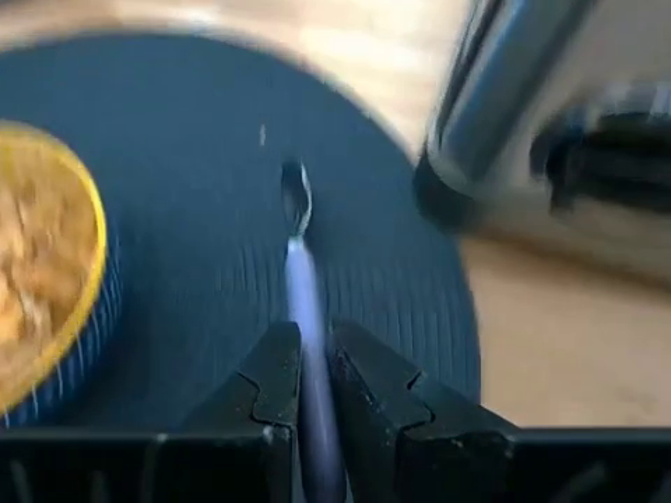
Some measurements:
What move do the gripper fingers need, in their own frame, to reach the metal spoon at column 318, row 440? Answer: left: 0.3 centimetres; down: 0.5 centimetres; back: 3.1 centimetres
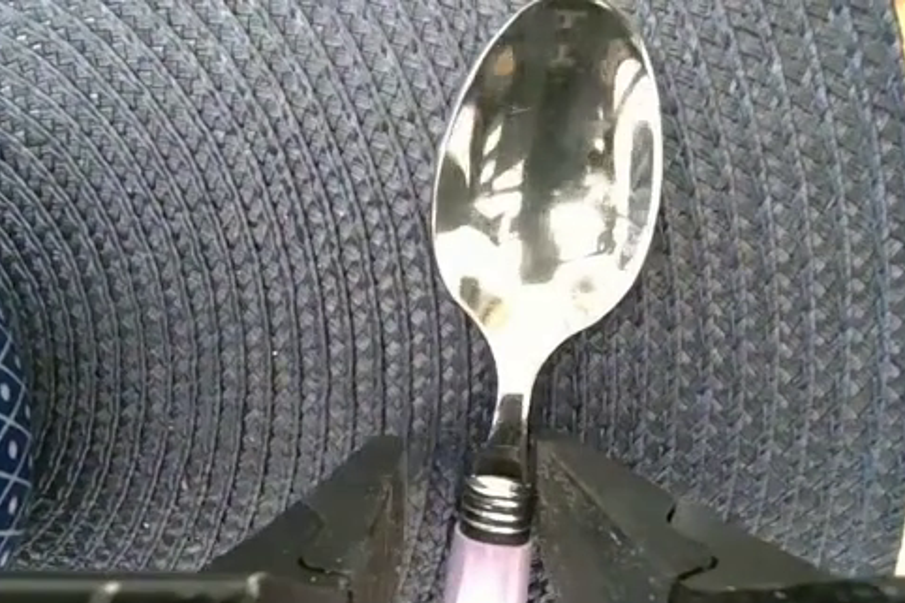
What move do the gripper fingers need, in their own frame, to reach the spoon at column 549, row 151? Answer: right: 0.9 centimetres; up: 5.1 centimetres; forward: 0.1 centimetres
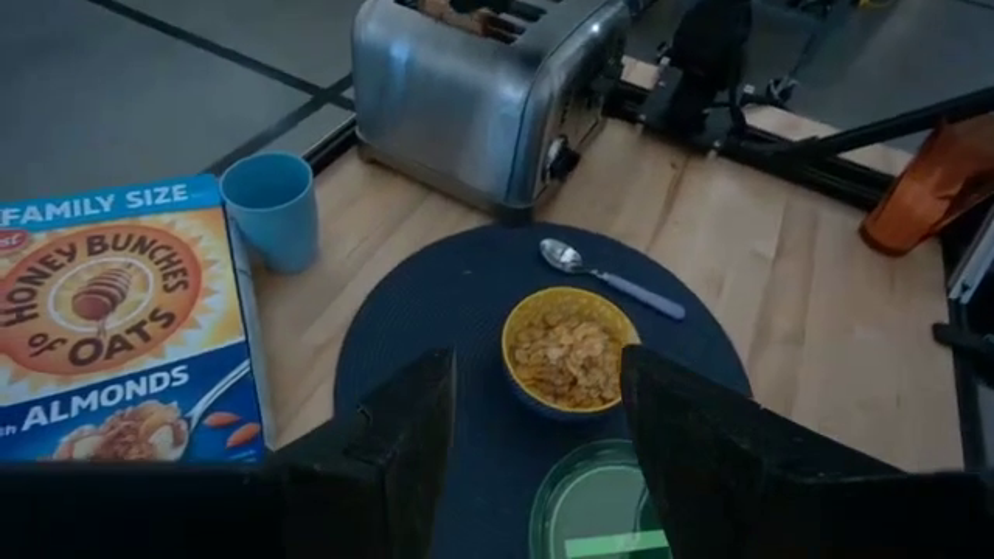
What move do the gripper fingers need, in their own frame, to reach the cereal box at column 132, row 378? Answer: left: 28.6 centimetres; down: 13.8 centimetres; forward: 22.8 centimetres
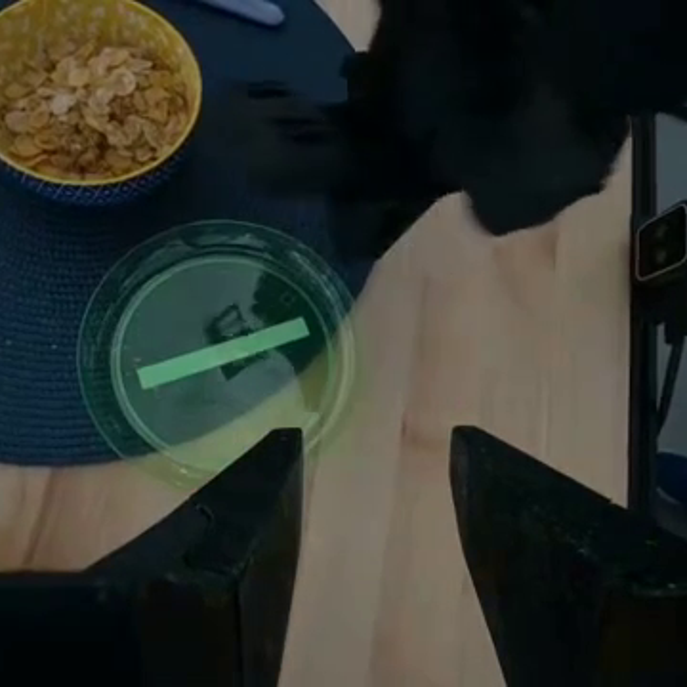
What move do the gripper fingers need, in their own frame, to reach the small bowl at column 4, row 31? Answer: left: 18.4 centimetres; up: 10.4 centimetres; forward: 26.8 centimetres
